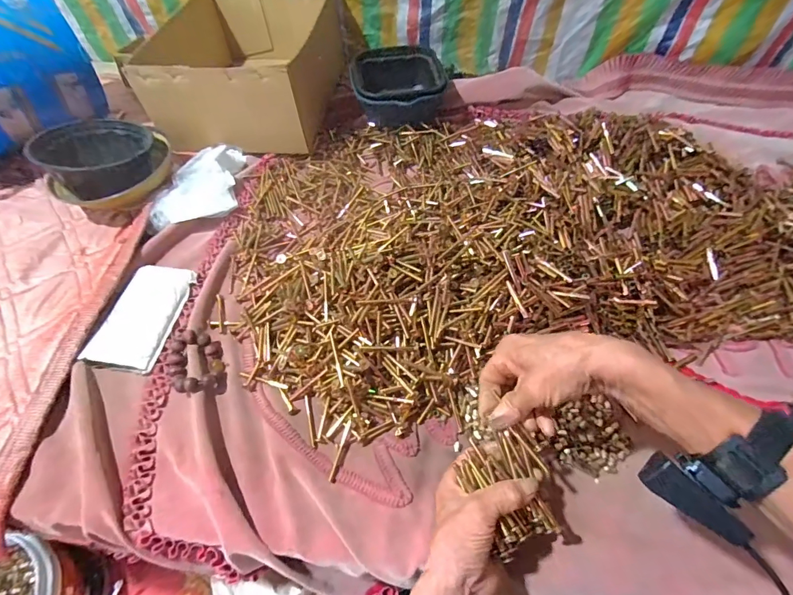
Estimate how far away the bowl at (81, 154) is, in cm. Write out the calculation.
Edges: (24, 155), (152, 130)
Real span ≈ 21.7 cm
Span in the image = √((152 − 24)² + (155 − 130)²) = 130 px
Focal length ≈ 390 px
Distance = focal length × real span / span in the image = 390 × 21.7 / 130 = 65.1 cm
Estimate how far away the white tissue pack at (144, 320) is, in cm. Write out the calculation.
Edges: (180, 268), (111, 368)
Real span ≈ 16.7 cm
Span in the image = √((180 − 111)² + (368 − 268)²) = 121 px
Distance = focal length × real span / span in the image = 390 × 16.7 / 121 = 53.8 cm
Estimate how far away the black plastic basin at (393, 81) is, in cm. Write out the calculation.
Edges: (350, 80), (449, 80)
Real span ≈ 20.1 cm
Span in the image = 449 − 350 = 99 px
Distance = focal length × real span / span in the image = 390 × 20.1 / 99 = 79.2 cm
